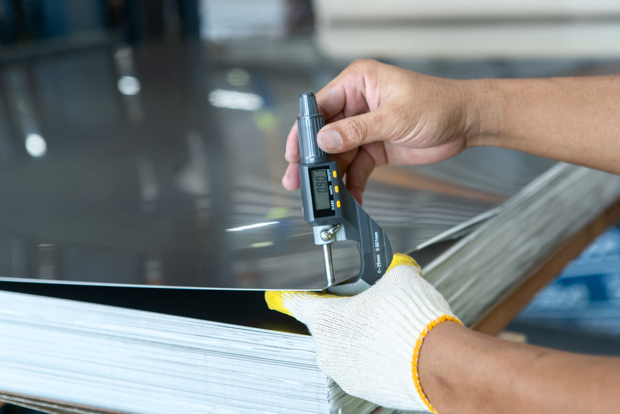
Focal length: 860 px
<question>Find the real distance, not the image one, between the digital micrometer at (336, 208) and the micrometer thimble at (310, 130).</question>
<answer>About 6.4 cm.</answer>
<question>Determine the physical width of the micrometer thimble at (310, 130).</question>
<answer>About 2.2 cm.</answer>
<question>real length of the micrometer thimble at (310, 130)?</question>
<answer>About 5.4 cm.</answer>
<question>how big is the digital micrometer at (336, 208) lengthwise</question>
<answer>About 15.7 cm.</answer>
